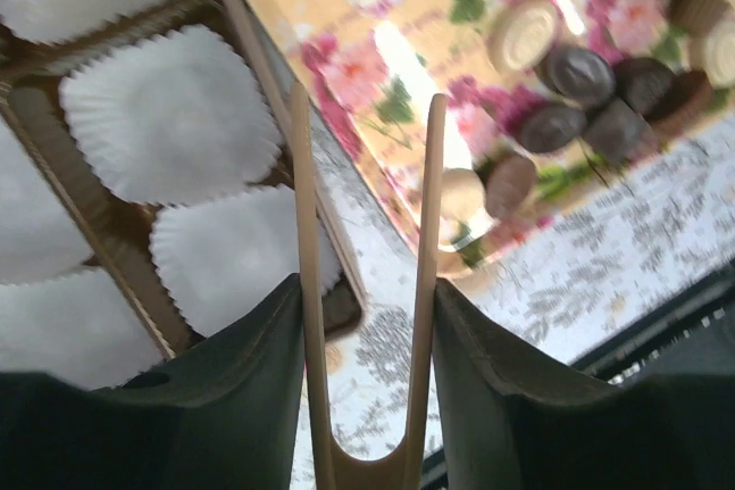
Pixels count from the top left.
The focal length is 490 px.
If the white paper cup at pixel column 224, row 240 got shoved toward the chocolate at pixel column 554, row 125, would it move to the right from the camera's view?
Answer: yes
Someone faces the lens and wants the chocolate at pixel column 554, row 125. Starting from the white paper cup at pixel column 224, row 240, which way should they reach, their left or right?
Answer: left
